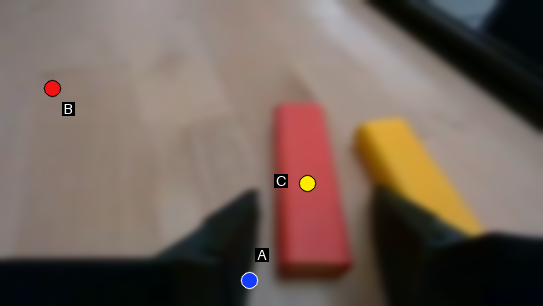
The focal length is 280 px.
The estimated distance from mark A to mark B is 13 cm.
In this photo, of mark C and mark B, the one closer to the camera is mark C.
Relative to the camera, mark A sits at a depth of 9 cm.
